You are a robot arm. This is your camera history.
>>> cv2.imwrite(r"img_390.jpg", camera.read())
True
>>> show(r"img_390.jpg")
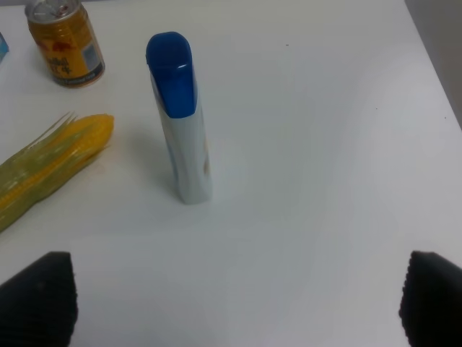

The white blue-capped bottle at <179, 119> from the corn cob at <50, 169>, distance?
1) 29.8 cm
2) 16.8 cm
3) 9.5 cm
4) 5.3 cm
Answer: 2)
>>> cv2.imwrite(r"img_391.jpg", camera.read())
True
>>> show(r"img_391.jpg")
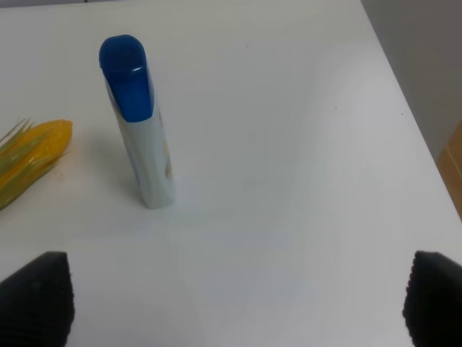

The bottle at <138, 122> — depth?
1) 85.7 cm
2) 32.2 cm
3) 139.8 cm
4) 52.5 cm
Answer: 2)
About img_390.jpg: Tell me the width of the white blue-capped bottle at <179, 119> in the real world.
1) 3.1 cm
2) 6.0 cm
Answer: 1)
